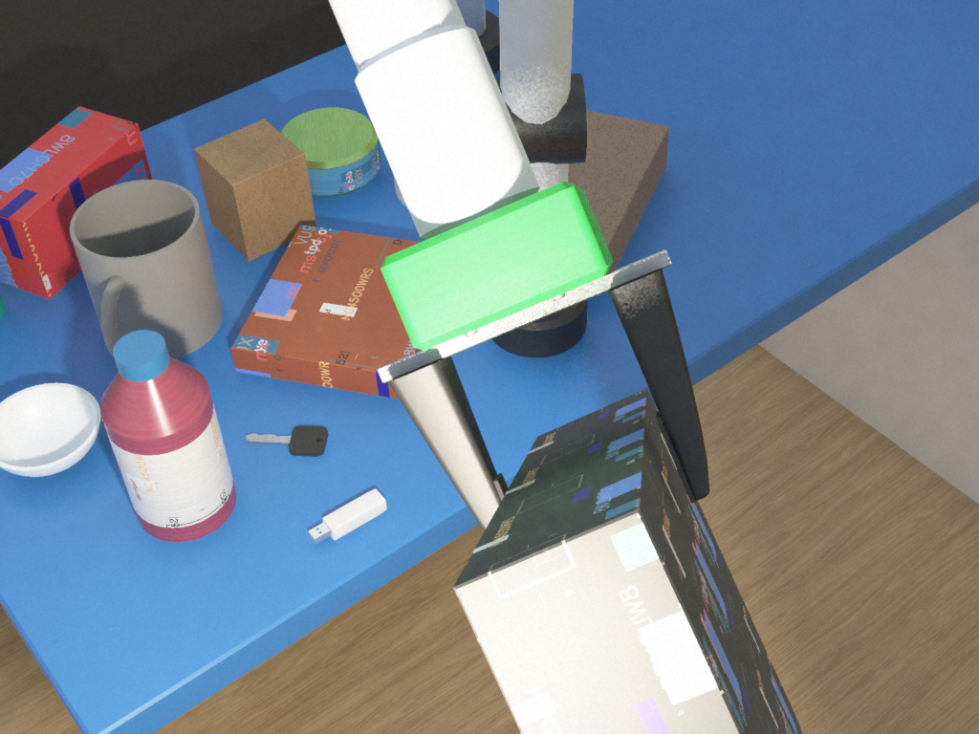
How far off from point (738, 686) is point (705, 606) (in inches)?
1.05

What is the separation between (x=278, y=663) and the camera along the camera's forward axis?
5.498 ft

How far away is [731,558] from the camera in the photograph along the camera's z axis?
176.9 centimetres

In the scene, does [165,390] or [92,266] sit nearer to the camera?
[165,390]

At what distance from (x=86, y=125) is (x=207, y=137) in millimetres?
136

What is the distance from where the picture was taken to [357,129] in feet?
3.575

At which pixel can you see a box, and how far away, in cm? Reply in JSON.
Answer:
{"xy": [327, 314], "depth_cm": 94.5}

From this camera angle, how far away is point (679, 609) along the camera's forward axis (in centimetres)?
36.0

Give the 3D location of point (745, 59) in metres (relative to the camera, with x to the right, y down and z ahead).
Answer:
(0.236, -0.283, 1.209)

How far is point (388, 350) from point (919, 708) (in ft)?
3.293

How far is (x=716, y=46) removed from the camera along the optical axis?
4.025 feet

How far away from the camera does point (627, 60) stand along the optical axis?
1.214 m

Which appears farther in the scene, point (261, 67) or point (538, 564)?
point (261, 67)

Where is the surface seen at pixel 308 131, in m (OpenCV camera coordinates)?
(-0.150, -0.196, 1.090)

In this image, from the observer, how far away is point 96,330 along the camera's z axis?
0.978m

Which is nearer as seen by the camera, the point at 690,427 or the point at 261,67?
the point at 690,427

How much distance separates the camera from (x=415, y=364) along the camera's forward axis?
0.493 m

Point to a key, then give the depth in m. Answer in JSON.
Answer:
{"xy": [297, 441], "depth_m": 0.889}

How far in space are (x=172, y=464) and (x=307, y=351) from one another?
164 mm
